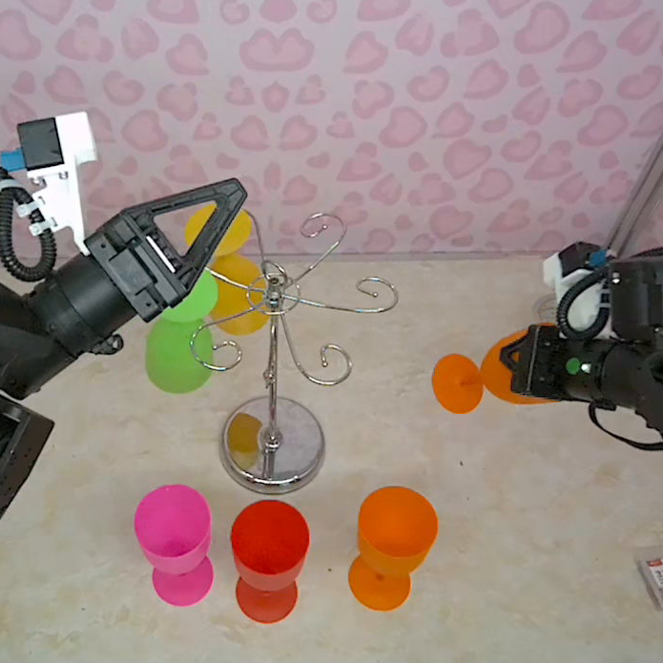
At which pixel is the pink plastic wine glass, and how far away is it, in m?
(174, 526), 0.793 m
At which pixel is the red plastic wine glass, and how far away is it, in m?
(270, 539), 0.752 m
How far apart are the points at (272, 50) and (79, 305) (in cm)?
65.2
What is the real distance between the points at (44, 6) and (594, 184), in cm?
88.3
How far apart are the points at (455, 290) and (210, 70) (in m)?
0.536
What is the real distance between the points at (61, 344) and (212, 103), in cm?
66.4
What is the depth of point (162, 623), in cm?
85.1
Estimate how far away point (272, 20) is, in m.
0.949
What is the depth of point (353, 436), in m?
1.008
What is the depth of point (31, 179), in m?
0.460
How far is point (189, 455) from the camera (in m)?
0.999
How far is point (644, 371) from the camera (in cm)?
52.7
